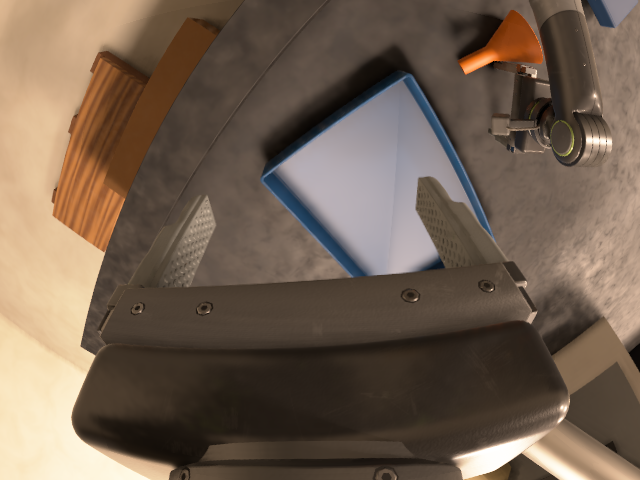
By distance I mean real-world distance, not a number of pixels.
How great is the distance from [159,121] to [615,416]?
2013 millimetres

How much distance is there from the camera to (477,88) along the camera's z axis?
441 mm

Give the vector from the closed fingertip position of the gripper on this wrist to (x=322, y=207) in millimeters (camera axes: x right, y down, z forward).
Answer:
(8, -39, 406)

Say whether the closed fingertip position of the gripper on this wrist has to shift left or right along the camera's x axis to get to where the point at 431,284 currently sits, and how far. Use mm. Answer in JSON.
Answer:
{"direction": "right", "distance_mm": 31}

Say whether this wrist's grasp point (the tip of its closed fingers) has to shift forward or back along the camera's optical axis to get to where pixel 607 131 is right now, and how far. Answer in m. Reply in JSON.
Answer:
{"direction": "forward", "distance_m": 0.072}

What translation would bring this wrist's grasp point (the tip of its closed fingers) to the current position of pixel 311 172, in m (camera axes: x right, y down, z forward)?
(-0.011, -0.095, 0.366)

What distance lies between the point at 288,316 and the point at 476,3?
1.812 ft

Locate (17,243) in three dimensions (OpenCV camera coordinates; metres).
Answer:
(-2.347, 0.027, 1.613)

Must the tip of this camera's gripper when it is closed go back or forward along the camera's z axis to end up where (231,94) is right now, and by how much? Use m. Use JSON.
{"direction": "forward", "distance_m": 0.242}

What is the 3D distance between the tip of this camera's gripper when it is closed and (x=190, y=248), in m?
0.067

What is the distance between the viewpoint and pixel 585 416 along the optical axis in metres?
0.682

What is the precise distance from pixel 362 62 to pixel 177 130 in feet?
1.001

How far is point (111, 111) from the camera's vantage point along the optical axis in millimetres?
1079

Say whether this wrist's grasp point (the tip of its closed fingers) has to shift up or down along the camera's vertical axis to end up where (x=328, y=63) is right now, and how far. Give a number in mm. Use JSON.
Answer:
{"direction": "up", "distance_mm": 250}

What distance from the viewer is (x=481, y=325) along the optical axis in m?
0.063

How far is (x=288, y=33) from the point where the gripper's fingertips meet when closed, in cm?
32.6

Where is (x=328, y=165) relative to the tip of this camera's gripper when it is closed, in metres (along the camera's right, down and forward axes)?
(0.018, -0.106, 0.359)

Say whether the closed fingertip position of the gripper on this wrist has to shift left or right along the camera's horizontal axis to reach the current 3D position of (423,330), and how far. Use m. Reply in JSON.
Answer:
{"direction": "right", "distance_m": 0.026}

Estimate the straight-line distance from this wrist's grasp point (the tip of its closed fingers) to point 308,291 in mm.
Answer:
93

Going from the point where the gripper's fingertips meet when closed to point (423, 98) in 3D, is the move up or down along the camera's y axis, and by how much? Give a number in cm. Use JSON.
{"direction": "up", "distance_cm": 18.4}
